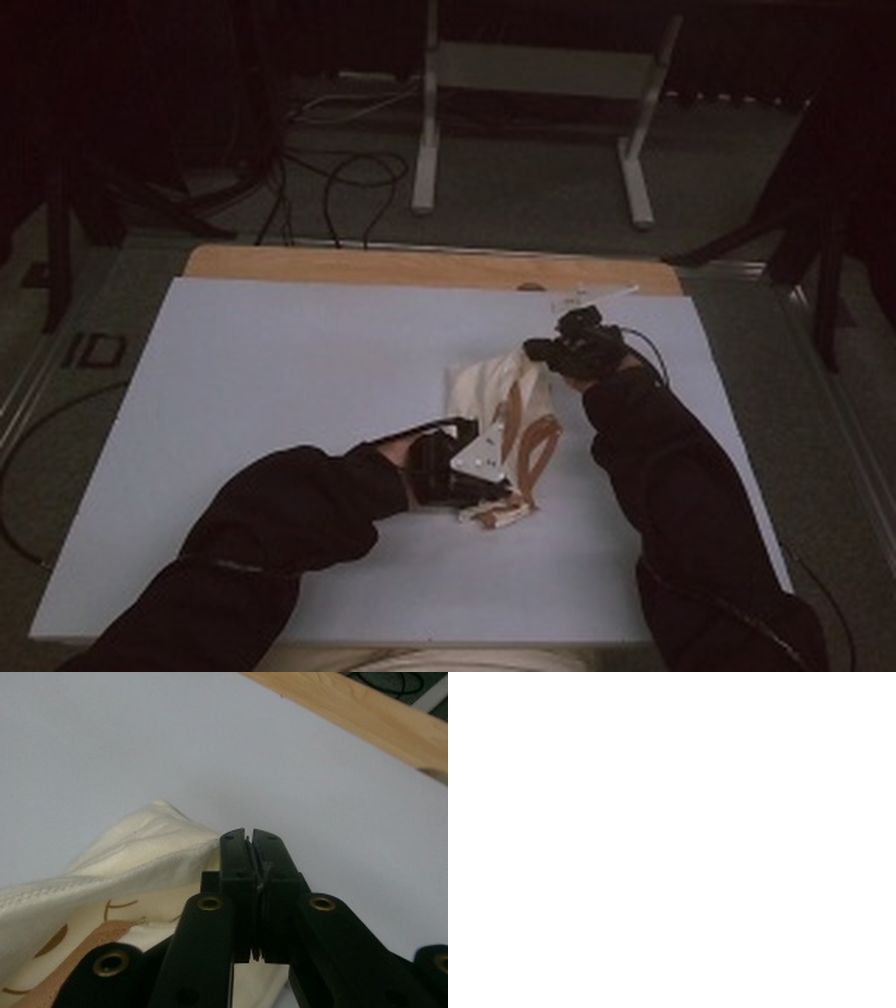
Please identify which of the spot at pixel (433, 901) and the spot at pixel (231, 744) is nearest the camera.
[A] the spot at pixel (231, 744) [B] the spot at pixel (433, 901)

[B] the spot at pixel (433, 901)

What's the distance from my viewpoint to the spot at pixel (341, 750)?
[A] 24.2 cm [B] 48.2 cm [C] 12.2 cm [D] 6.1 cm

[A] 24.2 cm

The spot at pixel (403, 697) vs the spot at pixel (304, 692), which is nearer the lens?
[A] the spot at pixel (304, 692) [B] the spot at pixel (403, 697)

[A] the spot at pixel (304, 692)

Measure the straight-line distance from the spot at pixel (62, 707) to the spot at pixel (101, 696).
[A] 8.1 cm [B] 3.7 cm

[B] 3.7 cm

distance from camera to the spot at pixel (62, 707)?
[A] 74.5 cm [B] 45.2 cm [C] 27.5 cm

[C] 27.5 cm

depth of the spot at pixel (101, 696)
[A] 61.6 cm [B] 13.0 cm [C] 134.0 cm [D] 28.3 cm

[D] 28.3 cm

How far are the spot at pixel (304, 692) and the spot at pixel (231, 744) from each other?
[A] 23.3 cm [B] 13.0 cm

[B] 13.0 cm

